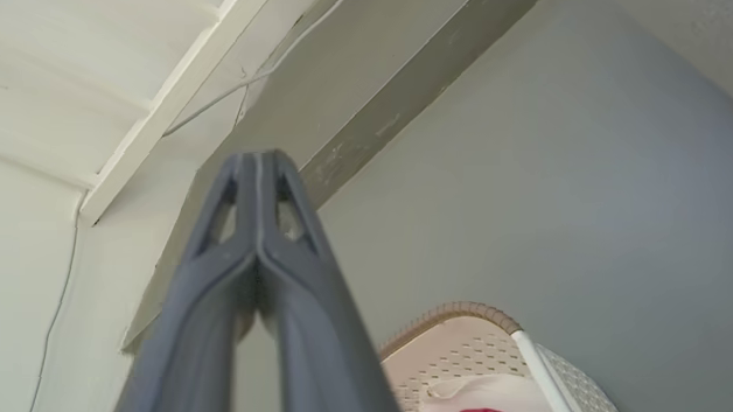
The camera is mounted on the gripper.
Q: the depth at the spot at (27, 95)? Reply in plain English.
A: The depth of the spot at (27, 95) is 85.1 cm.
Q: In this picture, how far from the camera is the spot at (604, 405)? Reply in plain English.
A: The spot at (604, 405) lies at roughly 45.3 cm from the camera.
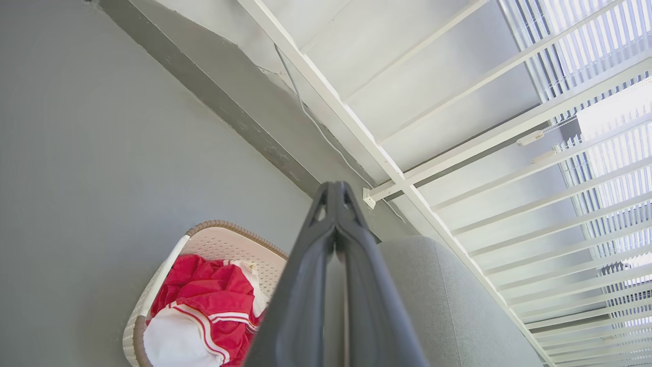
Q: the depth at the spot at (564, 18)? Reply in plain English.
A: The depth of the spot at (564, 18) is 59.2 cm.
Q: In this picture, how far from the camera is the spot at (112, 15)? Reply in plain English.
A: The spot at (112, 15) lies at roughly 55.6 cm from the camera.
